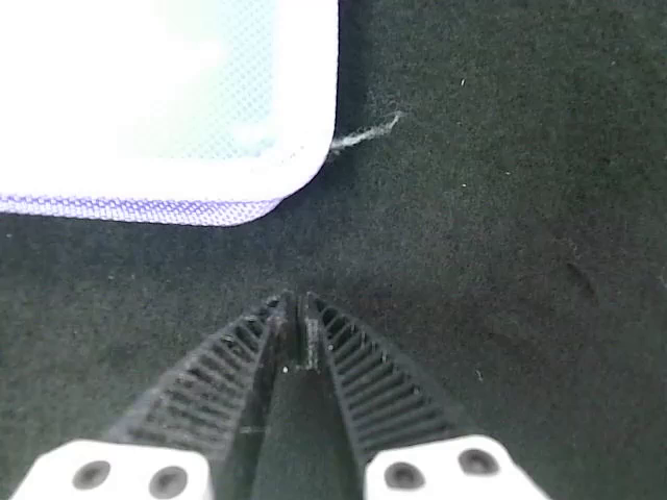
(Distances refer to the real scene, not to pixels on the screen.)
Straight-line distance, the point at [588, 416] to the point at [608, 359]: 1.9 cm.
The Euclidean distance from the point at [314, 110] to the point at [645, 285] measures 12.3 cm.
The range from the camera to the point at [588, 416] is 15.3 cm.
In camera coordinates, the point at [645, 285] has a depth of 15.7 cm.
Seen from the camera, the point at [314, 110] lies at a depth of 13.3 cm.
